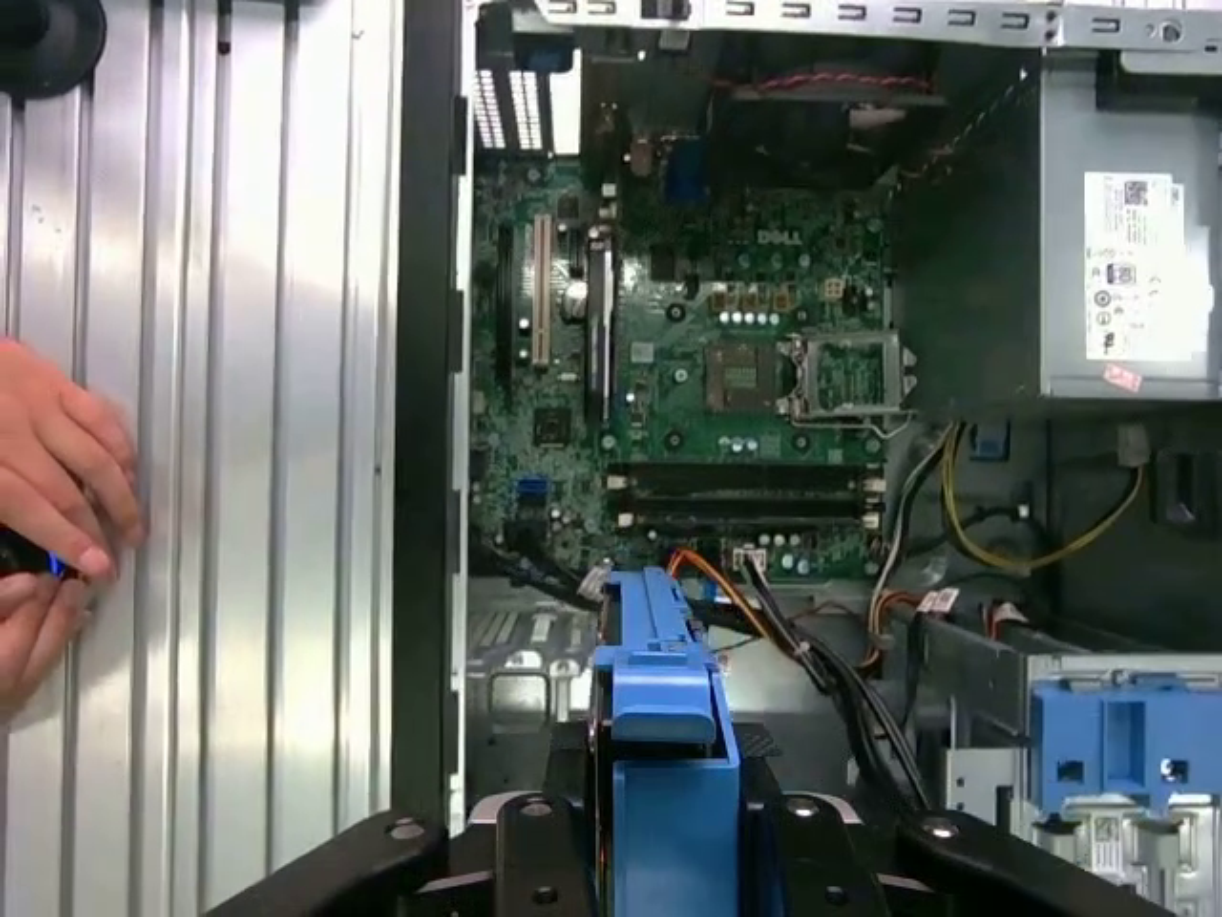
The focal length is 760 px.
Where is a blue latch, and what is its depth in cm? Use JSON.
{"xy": [1127, 744], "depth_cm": 29.9}
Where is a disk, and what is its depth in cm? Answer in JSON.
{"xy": [655, 660], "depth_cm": 14.0}
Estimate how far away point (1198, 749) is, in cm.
29.7
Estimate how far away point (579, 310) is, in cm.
43.6
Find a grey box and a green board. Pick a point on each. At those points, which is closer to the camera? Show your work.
Grey box: at (1127, 209), depth ≈ 31.1 cm
Green board: at (726, 383), depth ≈ 44.2 cm
Compare the depths: 31.1 < 44.2
Closer: grey box
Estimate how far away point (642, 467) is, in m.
0.434
